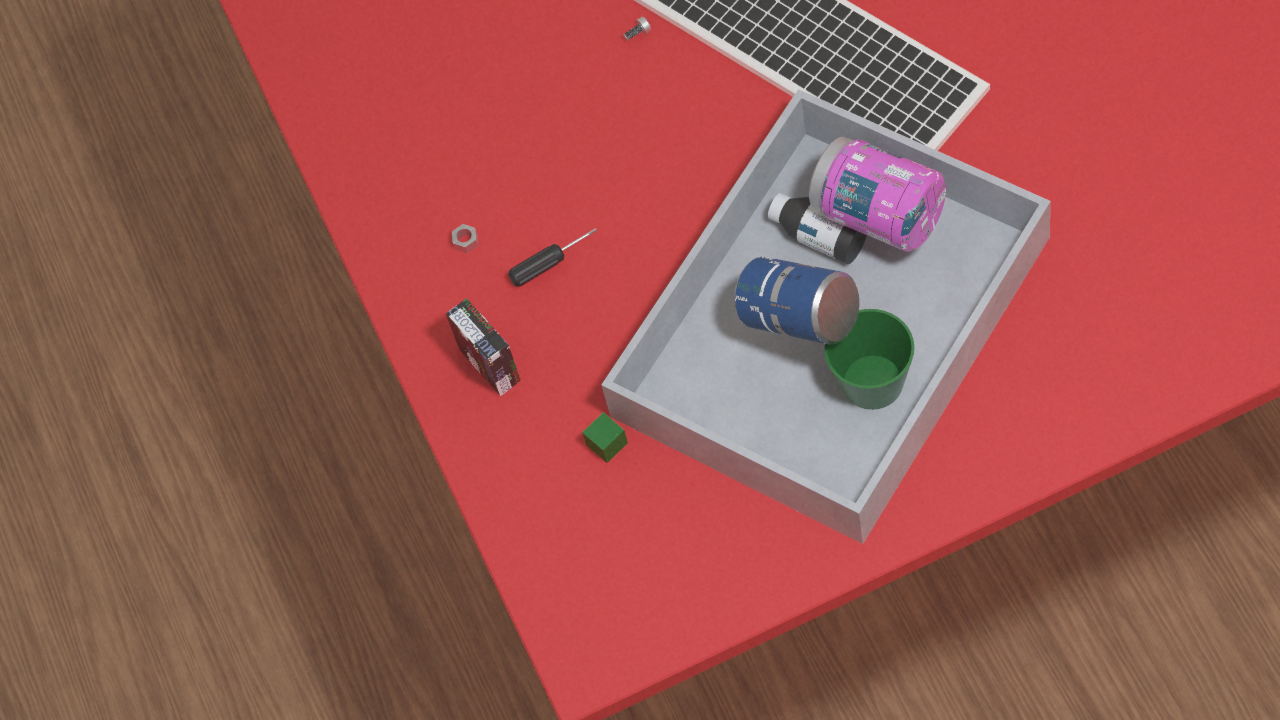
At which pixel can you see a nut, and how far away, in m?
[462,232], 2.964 m

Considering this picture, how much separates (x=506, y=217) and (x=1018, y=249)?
562mm

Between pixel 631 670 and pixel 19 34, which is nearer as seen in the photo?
pixel 631 670

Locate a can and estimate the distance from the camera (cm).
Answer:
(797, 300), 272.1 cm

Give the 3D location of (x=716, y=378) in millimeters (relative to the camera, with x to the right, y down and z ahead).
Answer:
(80, 19, 2849)

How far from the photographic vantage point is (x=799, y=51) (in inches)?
118.39

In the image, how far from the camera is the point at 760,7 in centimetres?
304.2

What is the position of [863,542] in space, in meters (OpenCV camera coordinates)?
(0.224, 0.183, 2.746)

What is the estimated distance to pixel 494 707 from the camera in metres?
3.51

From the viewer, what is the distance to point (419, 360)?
2.90 m

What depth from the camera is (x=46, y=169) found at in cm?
397.6

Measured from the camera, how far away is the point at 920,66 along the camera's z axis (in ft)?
9.78

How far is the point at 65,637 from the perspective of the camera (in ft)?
11.90

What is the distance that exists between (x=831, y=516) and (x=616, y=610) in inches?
9.26

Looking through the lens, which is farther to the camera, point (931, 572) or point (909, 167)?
point (931, 572)

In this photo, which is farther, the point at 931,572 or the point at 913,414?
the point at 931,572

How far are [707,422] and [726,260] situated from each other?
0.19m

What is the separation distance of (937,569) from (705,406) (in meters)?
0.79

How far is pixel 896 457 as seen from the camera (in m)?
2.71
